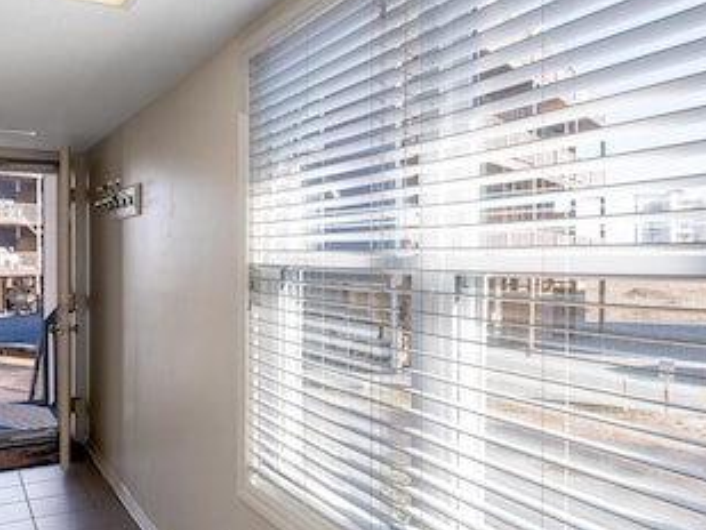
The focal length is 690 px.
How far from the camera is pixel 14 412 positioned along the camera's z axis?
20.0 ft

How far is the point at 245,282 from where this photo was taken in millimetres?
2395

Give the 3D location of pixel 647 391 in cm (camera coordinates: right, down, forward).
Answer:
(44, 19, 100)

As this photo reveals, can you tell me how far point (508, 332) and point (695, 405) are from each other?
41cm

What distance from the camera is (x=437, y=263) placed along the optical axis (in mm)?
1457

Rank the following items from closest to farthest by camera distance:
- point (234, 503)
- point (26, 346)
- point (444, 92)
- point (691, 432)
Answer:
point (691, 432)
point (444, 92)
point (234, 503)
point (26, 346)

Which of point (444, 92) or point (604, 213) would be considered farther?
point (444, 92)

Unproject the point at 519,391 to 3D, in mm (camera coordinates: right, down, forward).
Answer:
(306, 231, 1239)

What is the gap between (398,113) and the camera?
1573mm

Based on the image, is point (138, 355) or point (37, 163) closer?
point (138, 355)

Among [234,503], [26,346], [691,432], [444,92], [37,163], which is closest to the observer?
[691,432]

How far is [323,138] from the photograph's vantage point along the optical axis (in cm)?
192

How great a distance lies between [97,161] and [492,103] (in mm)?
4194

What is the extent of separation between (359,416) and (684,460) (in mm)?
919

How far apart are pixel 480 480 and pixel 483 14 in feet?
2.92

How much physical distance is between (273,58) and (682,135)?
155cm

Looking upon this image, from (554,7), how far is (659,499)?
0.79 metres

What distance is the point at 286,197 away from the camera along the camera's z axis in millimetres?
2167

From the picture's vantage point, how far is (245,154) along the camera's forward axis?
2.40 metres

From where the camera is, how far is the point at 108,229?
15.0 ft

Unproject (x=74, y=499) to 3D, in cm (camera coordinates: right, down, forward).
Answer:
(-162, 137, 415)

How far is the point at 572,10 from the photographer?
3.62 ft

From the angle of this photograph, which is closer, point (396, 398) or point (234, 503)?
point (396, 398)
